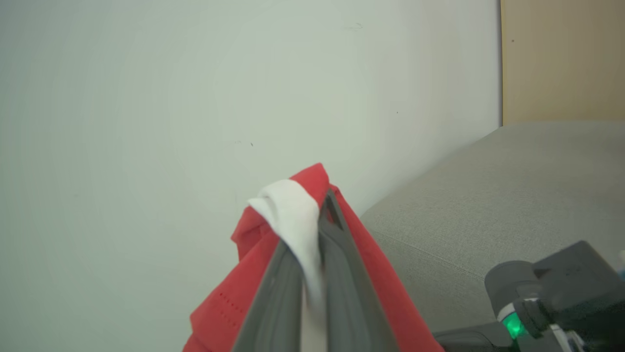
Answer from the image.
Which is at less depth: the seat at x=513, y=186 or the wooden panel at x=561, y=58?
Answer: the seat
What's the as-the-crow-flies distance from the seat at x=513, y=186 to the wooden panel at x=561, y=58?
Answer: 97.7 cm
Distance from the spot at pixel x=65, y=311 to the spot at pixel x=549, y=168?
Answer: 118.2 cm
